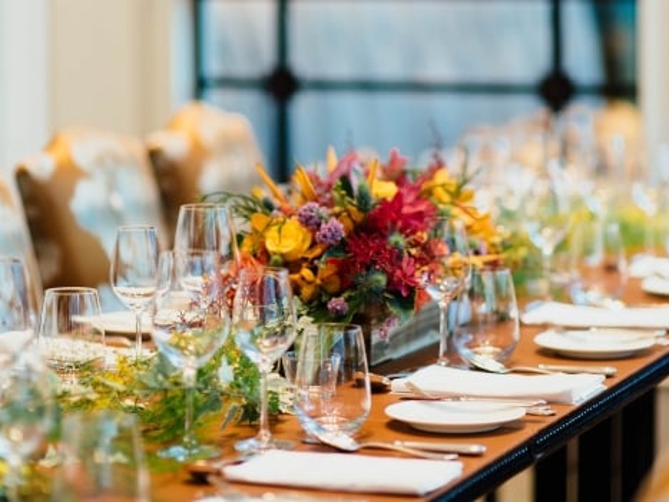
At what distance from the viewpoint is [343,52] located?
5.95m

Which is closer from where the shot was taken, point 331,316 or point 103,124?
point 331,316

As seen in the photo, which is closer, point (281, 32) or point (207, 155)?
point (207, 155)

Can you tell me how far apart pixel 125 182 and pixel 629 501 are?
136cm

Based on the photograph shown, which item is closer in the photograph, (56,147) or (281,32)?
(56,147)

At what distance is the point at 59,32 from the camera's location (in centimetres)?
551

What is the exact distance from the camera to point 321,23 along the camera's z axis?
5962 millimetres

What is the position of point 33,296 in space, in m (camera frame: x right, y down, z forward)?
(-0.37, 0.06, 2.25)

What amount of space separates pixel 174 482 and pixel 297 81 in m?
4.10

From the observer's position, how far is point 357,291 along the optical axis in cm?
266

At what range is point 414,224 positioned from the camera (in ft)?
8.94

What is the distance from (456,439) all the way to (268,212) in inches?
26.5

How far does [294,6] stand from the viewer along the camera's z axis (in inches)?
236

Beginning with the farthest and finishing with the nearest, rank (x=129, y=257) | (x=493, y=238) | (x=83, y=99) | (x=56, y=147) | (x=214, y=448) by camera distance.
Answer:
(x=83, y=99) → (x=56, y=147) → (x=493, y=238) → (x=129, y=257) → (x=214, y=448)

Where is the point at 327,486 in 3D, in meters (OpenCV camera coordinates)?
(-0.01, 0.26, 1.95)

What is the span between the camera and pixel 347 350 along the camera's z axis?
210 cm

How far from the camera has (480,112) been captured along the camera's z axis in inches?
228

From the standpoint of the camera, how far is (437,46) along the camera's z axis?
5.85 meters

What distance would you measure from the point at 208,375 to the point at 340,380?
0.21m

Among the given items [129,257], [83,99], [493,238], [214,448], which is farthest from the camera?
[83,99]

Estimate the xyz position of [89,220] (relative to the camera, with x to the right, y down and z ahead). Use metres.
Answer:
(-0.54, -0.07, 3.98)

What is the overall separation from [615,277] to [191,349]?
1.51 m

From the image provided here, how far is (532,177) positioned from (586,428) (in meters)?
1.97
